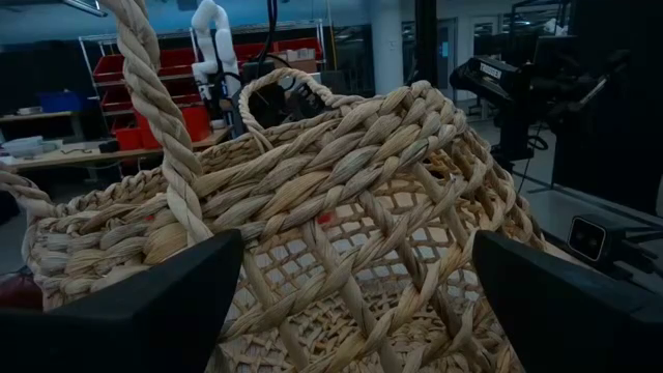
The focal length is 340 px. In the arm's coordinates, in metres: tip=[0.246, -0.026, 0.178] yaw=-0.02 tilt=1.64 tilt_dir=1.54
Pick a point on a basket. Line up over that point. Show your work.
Basket: pixel (357, 191)
Spot straight below the gripper: (365, 251)
Error right in the picture: about 0.000 m
Error up in the picture: about 0.009 m
Picture right, in the arm's axes = (cos(yaw), sin(yaw)) = (cos(-0.02), sin(-0.02)) = (1.000, -0.020)
Picture up, in the arm's axes = (-sin(yaw), cos(yaw)) = (0.020, 1.000)
Move = error right * picture right + error up * picture up = 0.000 * (1.000, -0.020) + 0.009 * (0.020, 1.000) = (0.000, 0.009) m
New position = tip + move = (0.246, -0.026) + (0.000, 0.009) = (0.246, -0.017) m
Length of the move = sqrt(0.000^2 + 0.009^2) = 0.009 m
Lined up already (within 0.02 m)? 0.009 < 0.02, so yes
